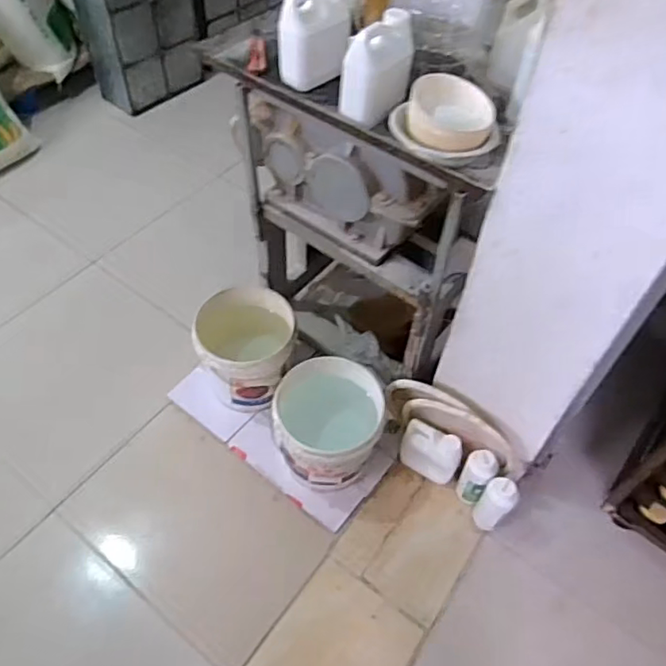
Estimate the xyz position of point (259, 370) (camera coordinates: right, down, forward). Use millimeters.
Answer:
(-191, 95, 1528)

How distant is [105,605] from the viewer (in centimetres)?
138.9

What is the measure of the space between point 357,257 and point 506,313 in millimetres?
364

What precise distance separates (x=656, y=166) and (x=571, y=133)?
11.9 centimetres

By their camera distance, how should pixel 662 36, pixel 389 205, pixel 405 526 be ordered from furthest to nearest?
1. pixel 405 526
2. pixel 389 205
3. pixel 662 36

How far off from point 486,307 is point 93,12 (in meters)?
1.99

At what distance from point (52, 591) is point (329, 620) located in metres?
0.67

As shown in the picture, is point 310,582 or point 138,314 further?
point 138,314

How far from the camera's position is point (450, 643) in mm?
1308

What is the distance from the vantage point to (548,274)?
39.65 inches

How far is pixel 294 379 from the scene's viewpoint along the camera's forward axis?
4.786ft

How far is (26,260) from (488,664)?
1.95 meters

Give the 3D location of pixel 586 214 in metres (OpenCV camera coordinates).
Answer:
(0.386, -0.181, 0.875)

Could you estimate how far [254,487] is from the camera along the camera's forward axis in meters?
1.45

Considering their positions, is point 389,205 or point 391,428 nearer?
point 389,205

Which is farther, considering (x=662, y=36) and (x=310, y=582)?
(x=310, y=582)

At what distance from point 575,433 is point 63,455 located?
4.972ft

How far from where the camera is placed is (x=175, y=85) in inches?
98.44

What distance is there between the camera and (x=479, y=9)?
1.08 metres

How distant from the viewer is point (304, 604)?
4.375ft

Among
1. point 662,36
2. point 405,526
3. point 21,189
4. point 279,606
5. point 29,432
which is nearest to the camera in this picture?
point 662,36

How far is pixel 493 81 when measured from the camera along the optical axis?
1162mm

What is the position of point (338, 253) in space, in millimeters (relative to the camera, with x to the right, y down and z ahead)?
(14, -189, 1359)
